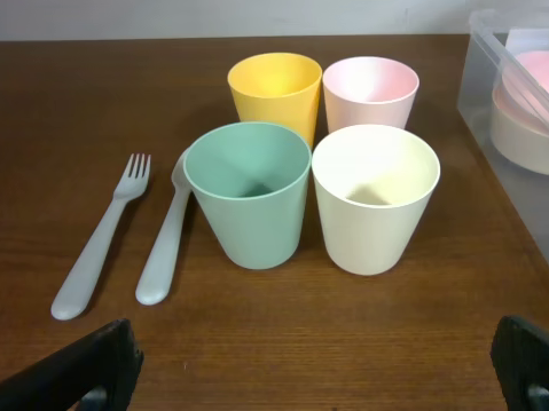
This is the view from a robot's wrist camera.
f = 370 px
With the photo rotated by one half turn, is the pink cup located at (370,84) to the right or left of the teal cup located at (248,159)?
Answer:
Left.
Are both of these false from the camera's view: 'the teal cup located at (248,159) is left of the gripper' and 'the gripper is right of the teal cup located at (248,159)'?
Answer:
No.
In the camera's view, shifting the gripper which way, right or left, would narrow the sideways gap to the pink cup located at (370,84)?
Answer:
Right.
